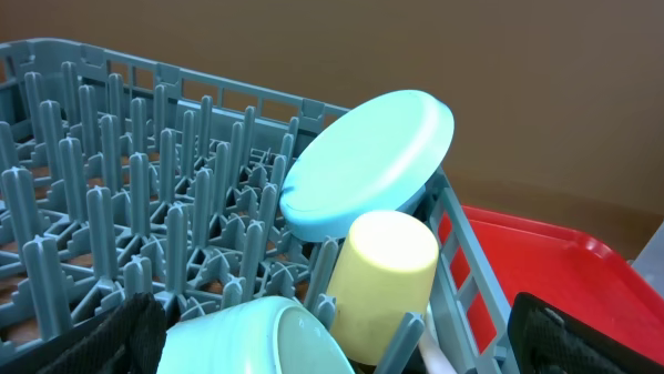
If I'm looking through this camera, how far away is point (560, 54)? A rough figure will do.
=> 55 centimeters
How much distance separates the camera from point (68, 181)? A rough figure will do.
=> 29 centimeters
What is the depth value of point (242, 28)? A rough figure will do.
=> 55 centimeters
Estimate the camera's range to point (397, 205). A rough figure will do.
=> 26 centimeters
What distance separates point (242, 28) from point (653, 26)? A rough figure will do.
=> 62 centimeters
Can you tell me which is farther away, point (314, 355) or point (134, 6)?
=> point (134, 6)
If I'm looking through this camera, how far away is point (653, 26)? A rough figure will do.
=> 52 centimeters
